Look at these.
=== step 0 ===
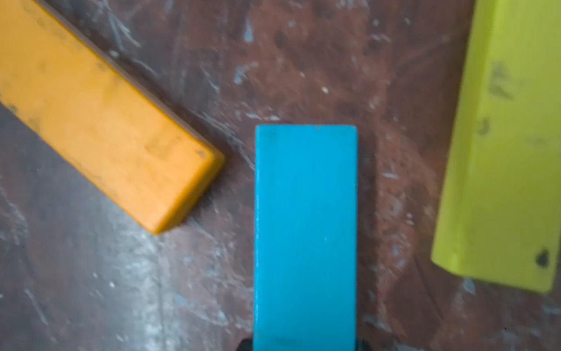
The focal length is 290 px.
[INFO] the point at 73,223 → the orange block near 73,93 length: 4.1cm.
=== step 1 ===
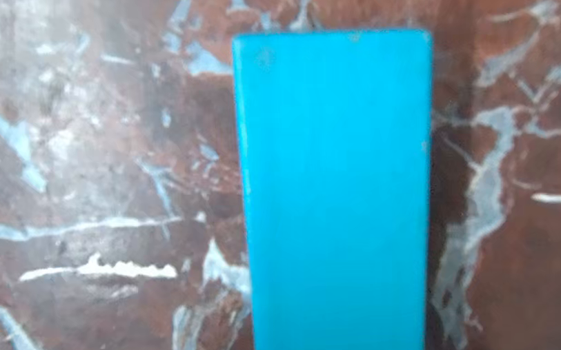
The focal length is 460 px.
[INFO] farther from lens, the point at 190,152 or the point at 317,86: The point at 190,152.
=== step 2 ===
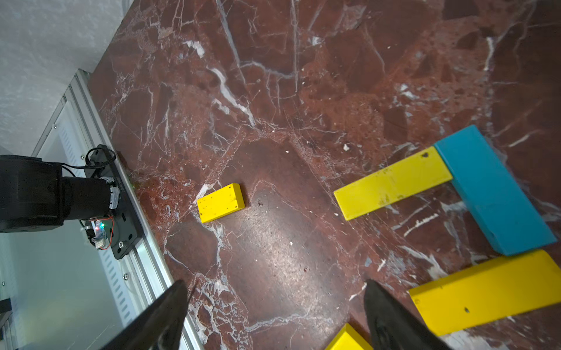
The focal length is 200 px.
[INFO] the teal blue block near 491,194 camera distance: 14.8cm.
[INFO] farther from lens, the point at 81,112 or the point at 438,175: The point at 81,112.
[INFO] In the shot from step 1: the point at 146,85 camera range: 8.5cm.
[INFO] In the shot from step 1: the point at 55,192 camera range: 9.5cm.
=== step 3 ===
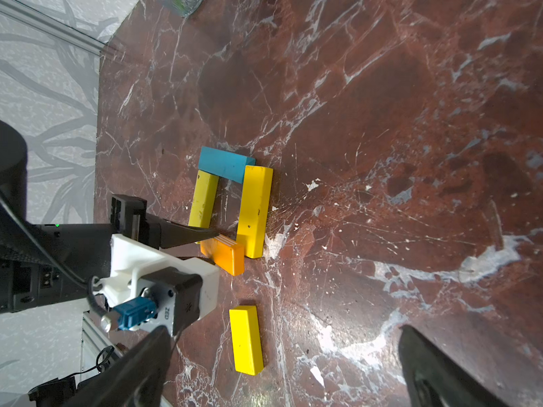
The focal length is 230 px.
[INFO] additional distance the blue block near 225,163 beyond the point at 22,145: 14.5cm.
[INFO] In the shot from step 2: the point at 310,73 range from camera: 22.7cm.
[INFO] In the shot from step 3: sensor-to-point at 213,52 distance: 32.6cm.
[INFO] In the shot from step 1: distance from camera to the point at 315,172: 7.1cm.
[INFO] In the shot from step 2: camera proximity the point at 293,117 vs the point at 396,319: The point at 396,319.
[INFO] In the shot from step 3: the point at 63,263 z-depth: 17.0cm.
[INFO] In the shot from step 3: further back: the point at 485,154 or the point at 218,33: The point at 218,33.
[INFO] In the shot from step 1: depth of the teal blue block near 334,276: 7.6cm.
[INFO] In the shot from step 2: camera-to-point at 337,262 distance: 20.0cm.
